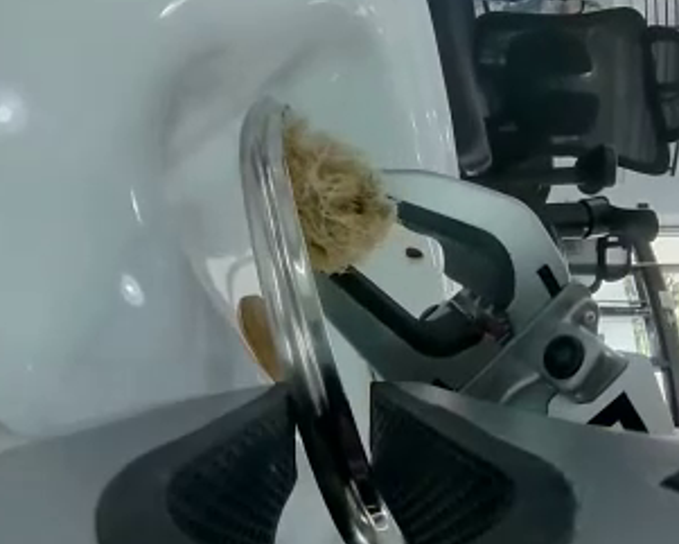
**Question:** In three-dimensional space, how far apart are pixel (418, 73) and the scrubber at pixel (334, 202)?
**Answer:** about 8.5 inches

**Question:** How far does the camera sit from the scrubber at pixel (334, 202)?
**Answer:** about 4.3 inches

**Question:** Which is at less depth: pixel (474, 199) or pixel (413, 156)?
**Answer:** pixel (474, 199)

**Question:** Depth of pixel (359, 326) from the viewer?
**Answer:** about 5.9 inches

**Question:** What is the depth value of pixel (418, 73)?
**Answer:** about 10.0 inches

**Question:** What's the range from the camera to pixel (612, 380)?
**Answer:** about 4.5 inches

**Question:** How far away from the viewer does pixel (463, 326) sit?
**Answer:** about 6.0 inches

